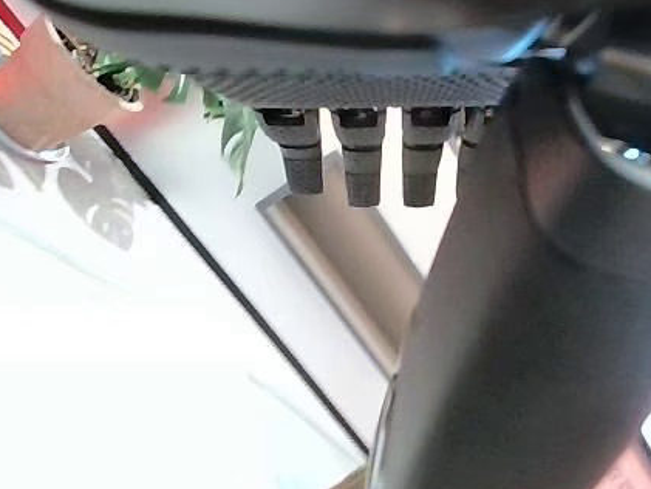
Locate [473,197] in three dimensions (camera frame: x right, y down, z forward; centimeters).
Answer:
(2.1, -0.7, 6.4)

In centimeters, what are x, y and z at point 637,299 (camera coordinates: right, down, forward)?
(3.6, 0.7, 4.9)

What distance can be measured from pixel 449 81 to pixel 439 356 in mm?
45

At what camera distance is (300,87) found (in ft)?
0.31

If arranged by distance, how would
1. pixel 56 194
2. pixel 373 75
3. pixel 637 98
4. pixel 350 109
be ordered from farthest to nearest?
pixel 56 194
pixel 350 109
pixel 373 75
pixel 637 98

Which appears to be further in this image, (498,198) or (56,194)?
(56,194)

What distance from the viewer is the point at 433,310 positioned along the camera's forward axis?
75 millimetres

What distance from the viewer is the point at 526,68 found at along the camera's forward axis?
0.06 metres

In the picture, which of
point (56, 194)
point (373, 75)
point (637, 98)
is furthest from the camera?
point (56, 194)

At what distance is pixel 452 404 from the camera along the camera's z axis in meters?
0.07

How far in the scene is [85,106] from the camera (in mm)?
1025

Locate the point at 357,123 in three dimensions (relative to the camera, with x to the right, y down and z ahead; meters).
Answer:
(0.009, -0.034, 0.132)

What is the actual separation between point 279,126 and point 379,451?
8.3 cm

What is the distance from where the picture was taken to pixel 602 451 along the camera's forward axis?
0.07m

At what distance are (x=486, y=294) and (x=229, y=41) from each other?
48mm

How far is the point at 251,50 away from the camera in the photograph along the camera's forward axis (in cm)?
6.6

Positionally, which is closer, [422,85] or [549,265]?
[549,265]

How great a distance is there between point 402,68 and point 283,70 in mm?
19

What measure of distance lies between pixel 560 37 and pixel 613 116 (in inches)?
0.47

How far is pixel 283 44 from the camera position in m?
0.06

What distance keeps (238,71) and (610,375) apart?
0.227 ft

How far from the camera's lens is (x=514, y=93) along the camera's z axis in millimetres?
59

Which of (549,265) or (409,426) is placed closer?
(549,265)
